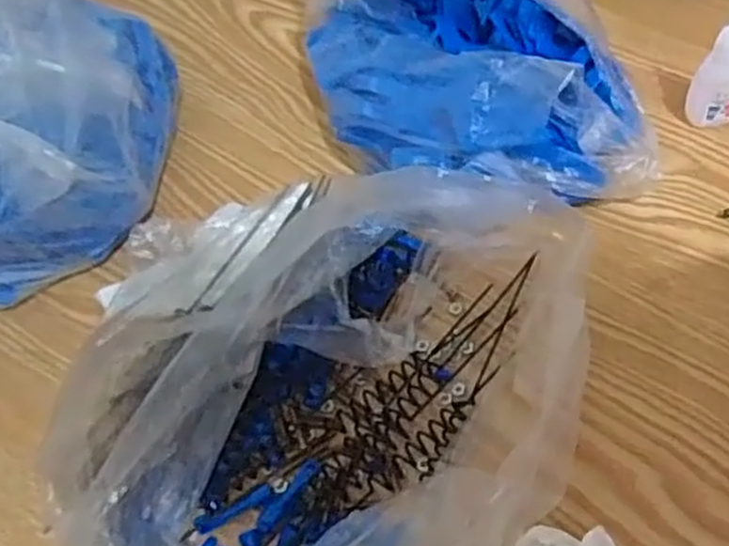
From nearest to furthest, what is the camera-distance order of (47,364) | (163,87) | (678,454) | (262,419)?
(678,454) < (262,419) < (47,364) < (163,87)

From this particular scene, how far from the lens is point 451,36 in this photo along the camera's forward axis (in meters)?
0.48

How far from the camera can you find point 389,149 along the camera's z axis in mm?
446

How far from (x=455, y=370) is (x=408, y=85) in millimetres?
169

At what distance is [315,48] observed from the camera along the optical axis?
48.6 centimetres

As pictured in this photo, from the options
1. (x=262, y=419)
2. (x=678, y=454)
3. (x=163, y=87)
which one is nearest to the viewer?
(x=678, y=454)

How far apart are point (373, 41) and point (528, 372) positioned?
0.22m

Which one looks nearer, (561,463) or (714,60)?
(561,463)

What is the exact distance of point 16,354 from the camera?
17.99 inches

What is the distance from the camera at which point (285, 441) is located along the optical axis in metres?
0.38

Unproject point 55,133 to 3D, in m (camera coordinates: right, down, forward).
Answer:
(-0.152, -0.069, 0.427)

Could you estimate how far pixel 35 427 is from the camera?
16.96 inches

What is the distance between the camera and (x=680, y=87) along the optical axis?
1.525 ft

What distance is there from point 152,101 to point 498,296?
9.38 inches

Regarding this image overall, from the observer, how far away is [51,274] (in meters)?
0.47

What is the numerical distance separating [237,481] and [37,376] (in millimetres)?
142

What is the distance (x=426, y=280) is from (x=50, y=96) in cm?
22.1

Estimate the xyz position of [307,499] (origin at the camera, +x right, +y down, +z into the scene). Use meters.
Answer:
(-0.026, 0.108, 0.366)

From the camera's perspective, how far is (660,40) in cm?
48.7

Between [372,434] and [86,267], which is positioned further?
[86,267]

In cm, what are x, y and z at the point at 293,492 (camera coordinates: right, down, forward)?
(-3.2, 10.6, 36.9)

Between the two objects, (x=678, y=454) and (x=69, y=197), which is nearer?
(x=678, y=454)

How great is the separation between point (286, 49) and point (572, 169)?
237mm
